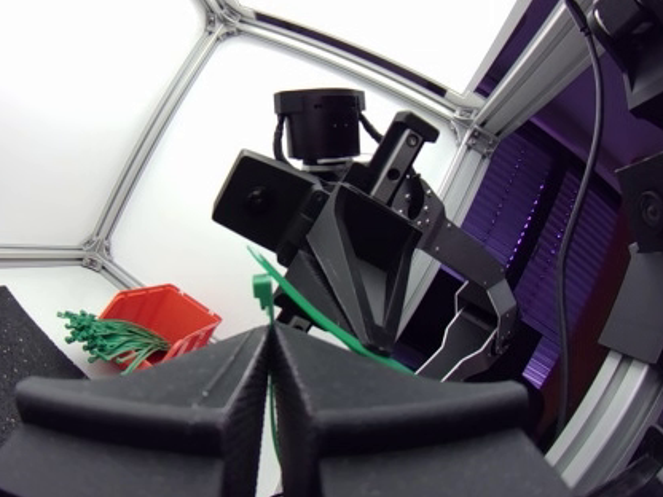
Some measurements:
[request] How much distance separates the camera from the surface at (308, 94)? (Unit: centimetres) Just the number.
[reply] 23.7
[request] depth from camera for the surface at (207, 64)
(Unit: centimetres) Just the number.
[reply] 83.3
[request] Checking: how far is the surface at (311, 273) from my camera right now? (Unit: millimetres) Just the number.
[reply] 158
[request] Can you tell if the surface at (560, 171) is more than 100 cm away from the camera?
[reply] yep
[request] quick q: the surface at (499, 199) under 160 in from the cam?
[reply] yep
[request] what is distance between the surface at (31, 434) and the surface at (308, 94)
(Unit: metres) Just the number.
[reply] 0.247
